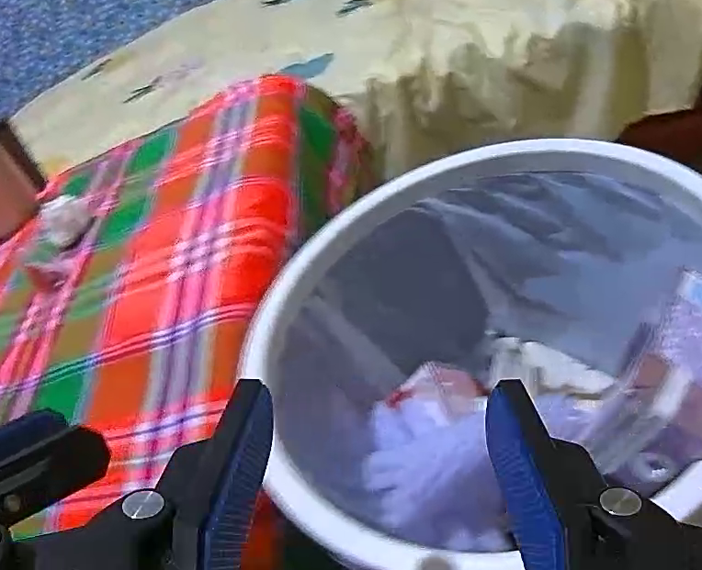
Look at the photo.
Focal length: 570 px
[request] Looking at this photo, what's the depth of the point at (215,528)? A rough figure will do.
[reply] Somewhere near 8 cm.
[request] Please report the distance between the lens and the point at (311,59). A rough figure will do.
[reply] Estimated at 78 cm.
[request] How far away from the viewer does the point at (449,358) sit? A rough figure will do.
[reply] It's 38 cm away.
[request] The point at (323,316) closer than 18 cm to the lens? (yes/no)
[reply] no
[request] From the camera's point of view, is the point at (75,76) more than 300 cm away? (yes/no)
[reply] no
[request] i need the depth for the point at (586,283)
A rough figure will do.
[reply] Estimated at 32 cm.
